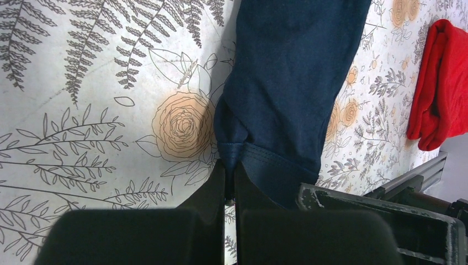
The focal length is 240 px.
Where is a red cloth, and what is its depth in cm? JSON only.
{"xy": [439, 109], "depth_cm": 34.9}
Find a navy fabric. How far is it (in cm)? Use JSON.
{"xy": [299, 34], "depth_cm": 15.4}
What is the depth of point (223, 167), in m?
0.130
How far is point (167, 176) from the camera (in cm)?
13.5
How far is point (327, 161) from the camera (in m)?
0.242
